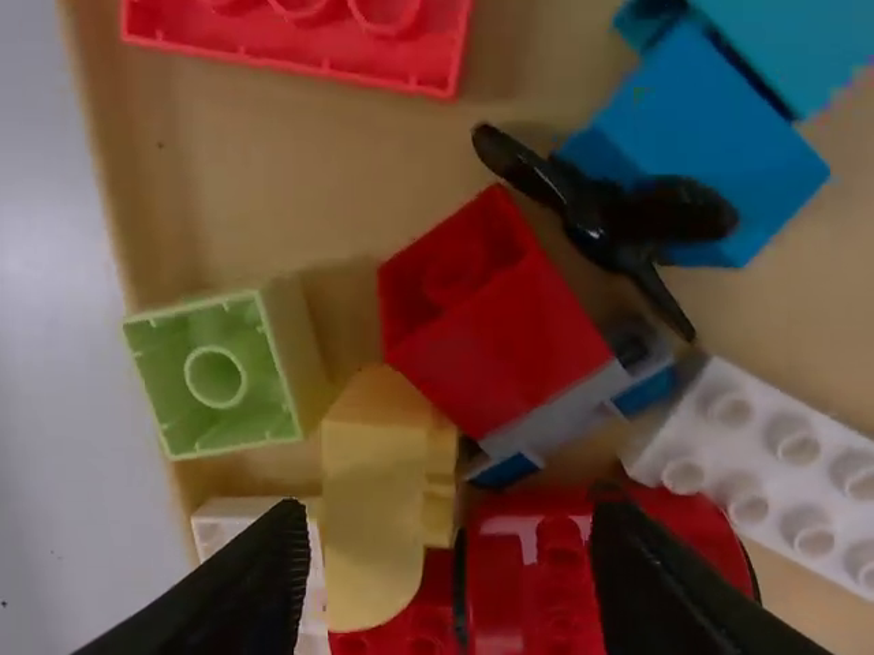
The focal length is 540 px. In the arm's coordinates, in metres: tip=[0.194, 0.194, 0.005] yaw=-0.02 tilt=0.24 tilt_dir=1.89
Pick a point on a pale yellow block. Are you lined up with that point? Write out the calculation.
Pale yellow block: pixel (376, 504)
Spot straight below the gripper: (455, 495)
Error right in the image ~ -0.016 m
Error up in the image ~ -0.001 m
Image right, in the arm's axes = (cos(yaw), sin(yaw)) = (cos(-0.02), sin(-0.02)) = (1.000, -0.020)
Image up, in the arm's axes = (-sin(yaw), cos(yaw)) = (0.020, 1.000)
Move = error right * image right + error up * image up = -0.016 * (1.000, -0.020) + (-0.001) * (0.020, 1.000) = (-0.016, -0.001) m
New position = tip + move = (0.194, 0.194) + (-0.016, -0.001) = (0.178, 0.193) m
Distance to move = sqrt((-0.016)**2 + (-0.001)**2) = 0.016 m
Lined up (within 0.02 m)? 0.016 < 0.02, so yes
